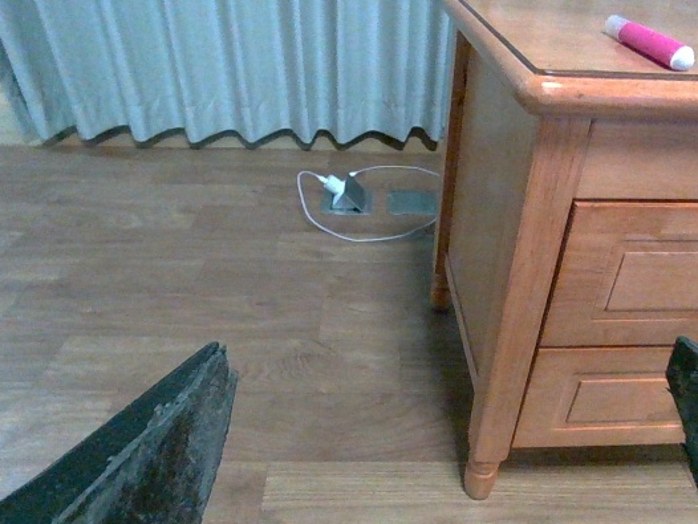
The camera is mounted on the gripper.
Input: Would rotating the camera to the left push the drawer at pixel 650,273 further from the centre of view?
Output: Yes.
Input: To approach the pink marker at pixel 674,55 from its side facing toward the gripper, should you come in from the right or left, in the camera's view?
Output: Left.
